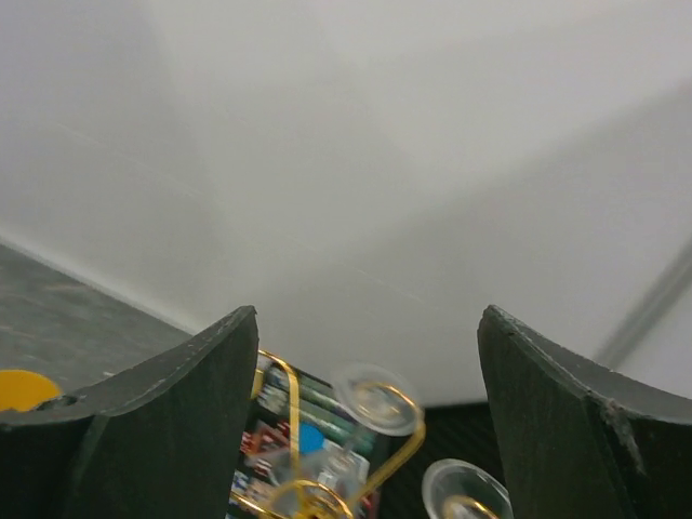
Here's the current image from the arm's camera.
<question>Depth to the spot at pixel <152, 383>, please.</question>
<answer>About 8.7 centimetres</answer>
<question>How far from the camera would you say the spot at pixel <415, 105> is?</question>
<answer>About 64.0 centimetres</answer>
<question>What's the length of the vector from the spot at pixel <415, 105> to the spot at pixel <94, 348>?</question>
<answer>About 58.8 centimetres</answer>
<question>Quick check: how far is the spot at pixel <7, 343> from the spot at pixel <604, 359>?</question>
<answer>About 87.0 centimetres</answer>
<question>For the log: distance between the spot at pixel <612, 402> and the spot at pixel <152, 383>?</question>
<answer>About 7.9 centimetres</answer>
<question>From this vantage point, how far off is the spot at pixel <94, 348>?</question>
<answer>About 71.4 centimetres</answer>
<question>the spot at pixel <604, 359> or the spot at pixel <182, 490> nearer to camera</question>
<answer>The spot at pixel <182, 490></answer>
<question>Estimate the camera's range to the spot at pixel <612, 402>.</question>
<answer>About 7.1 centimetres</answer>
